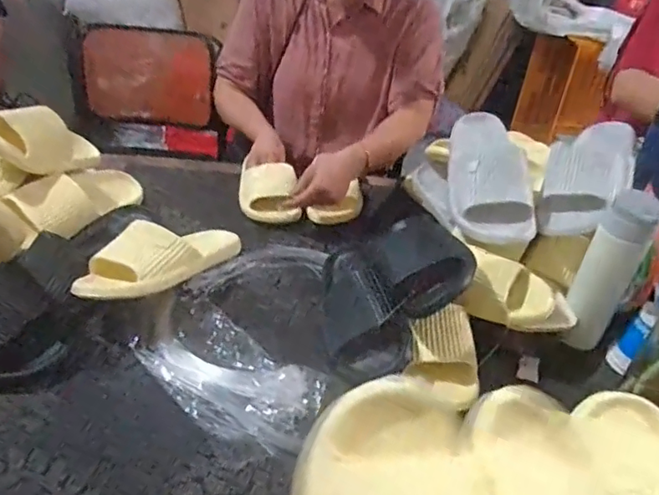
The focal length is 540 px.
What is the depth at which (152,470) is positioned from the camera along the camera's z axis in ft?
1.813

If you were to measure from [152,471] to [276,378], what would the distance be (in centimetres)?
16.3

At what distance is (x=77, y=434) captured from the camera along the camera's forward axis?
0.575 meters

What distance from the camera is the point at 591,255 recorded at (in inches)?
28.10

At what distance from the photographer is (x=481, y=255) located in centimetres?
71.6

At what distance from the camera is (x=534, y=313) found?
2.252 ft

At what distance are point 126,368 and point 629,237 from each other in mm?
637

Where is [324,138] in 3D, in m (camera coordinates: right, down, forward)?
(-0.012, -0.235, 1.164)

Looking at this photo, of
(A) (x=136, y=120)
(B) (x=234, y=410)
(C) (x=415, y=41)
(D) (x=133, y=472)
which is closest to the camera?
(D) (x=133, y=472)

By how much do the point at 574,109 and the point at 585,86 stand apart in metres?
0.103

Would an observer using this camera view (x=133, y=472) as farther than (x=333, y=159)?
No

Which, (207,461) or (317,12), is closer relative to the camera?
(207,461)

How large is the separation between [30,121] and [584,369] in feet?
2.787

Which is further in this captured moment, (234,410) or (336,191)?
(336,191)

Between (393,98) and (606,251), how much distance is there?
0.566 meters

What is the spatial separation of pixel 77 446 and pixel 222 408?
151 mm

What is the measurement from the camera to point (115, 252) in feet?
2.430

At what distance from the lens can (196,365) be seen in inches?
26.00

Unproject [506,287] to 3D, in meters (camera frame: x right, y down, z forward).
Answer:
(0.225, 0.051, 0.688)

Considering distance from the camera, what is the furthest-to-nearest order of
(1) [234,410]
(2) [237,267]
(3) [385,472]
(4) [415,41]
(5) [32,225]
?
(4) [415,41]
(2) [237,267]
(5) [32,225]
(1) [234,410]
(3) [385,472]

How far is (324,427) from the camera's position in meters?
0.359

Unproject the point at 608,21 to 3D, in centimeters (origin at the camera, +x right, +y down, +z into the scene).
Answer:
(127.8, -103.7, 247.9)

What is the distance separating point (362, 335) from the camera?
662mm
